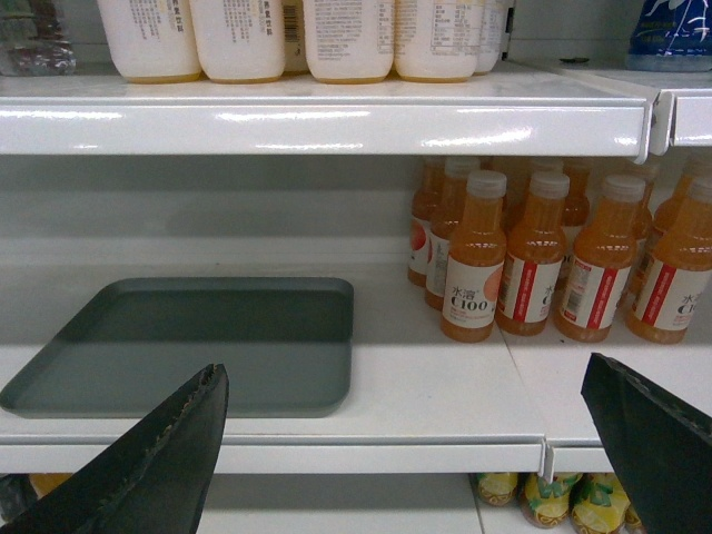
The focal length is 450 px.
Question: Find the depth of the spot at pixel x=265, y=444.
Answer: That's 40.8 centimetres.

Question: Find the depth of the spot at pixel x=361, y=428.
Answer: That's 41.7 centimetres.

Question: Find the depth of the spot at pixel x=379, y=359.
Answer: That's 50.5 centimetres.

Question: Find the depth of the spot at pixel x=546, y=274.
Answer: That's 50.5 centimetres.

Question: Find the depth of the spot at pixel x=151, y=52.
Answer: That's 31.6 centimetres.

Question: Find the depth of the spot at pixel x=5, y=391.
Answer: That's 45.6 centimetres.

